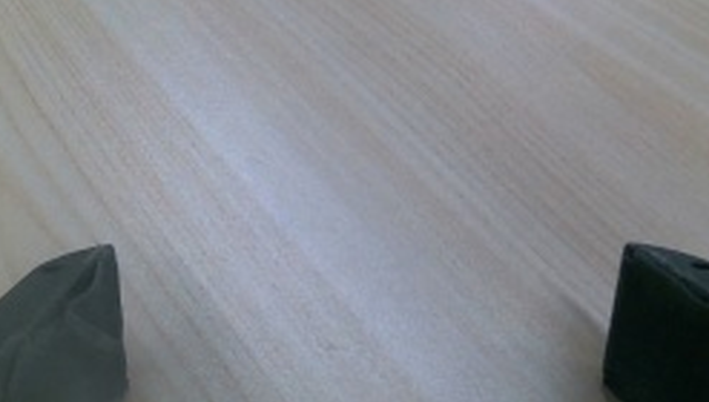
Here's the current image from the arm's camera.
nearest to cam (point (x=578, y=90)|point (x=529, y=371)): point (x=529, y=371)
nearest to cam (point (x=526, y=96)|point (x=432, y=251)): point (x=432, y=251)
nearest to cam (point (x=87, y=231)|point (x=334, y=67)): point (x=87, y=231)
point (x=650, y=156) to point (x=334, y=67) dist: 7 centimetres
direct distance point (x=87, y=231)–point (x=529, y=371): 8 centimetres
viewer distance to point (x=650, y=156): 13 centimetres
straight-line distance point (x=526, y=96) to point (x=432, y=251): 4 centimetres
